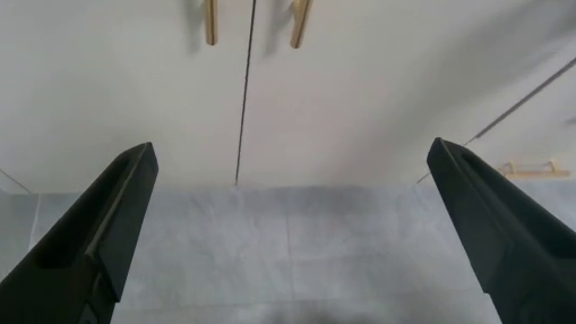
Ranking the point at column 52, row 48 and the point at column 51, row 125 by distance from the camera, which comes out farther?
It would be the point at column 51, row 125.
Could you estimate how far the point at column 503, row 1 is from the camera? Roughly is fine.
It's about 374 mm away.
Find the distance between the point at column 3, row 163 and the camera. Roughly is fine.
Roughly 528 mm.
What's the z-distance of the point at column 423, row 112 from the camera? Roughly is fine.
About 563 mm from the camera.
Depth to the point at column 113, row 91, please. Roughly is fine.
412 mm.
